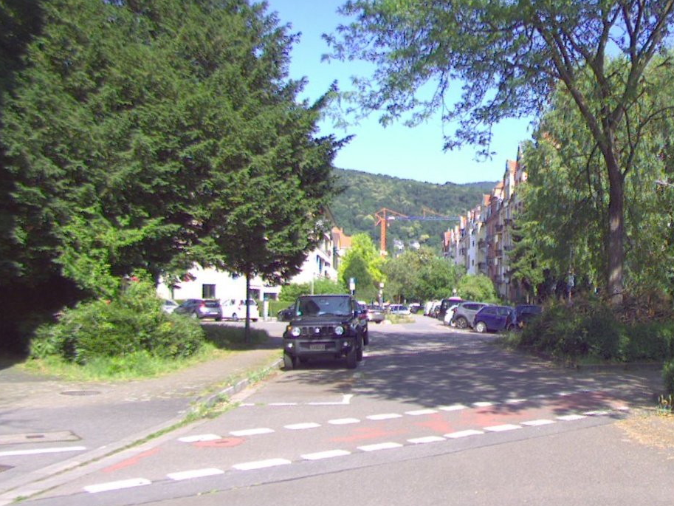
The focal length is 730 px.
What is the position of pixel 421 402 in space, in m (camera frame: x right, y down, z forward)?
(1.24, 2.11, 10.62)

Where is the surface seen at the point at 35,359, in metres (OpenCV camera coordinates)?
(-6.20, 2.19, 16.70)

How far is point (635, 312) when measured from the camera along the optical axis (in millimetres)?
17444

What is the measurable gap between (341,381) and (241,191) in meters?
5.93

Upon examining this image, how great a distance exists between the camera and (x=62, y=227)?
53.8 ft

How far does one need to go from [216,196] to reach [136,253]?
227cm

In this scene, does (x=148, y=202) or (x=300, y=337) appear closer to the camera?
(x=300, y=337)

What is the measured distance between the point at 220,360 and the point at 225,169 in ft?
14.1

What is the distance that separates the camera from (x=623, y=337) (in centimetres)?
1488

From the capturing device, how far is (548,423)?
850 cm

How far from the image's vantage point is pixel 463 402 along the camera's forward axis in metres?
10.5

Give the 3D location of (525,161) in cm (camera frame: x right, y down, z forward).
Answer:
(1096, -516, 4173)

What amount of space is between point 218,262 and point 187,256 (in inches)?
47.3

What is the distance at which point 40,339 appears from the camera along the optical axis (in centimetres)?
1867

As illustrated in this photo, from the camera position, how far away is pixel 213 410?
10378 mm

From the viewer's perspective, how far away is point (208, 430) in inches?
344

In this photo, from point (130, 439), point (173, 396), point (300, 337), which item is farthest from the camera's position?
point (300, 337)

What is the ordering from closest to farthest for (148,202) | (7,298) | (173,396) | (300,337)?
(173,396), (300,337), (148,202), (7,298)

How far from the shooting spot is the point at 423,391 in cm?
1186

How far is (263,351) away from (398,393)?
28.7 feet

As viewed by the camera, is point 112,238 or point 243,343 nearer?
point 112,238

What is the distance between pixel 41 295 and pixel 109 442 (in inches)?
668

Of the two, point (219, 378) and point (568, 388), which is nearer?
point (568, 388)
